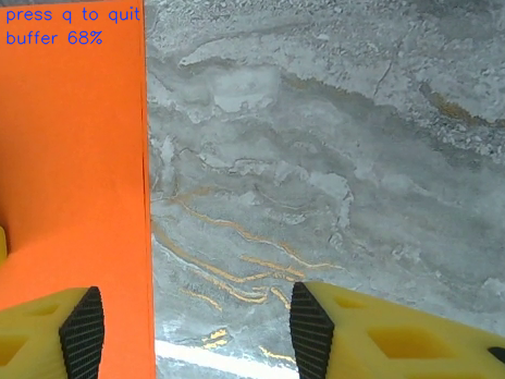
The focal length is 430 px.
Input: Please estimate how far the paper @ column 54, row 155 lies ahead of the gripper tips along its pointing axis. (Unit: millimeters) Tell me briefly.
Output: Around 88 mm to go.
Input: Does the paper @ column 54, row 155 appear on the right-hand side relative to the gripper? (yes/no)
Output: No
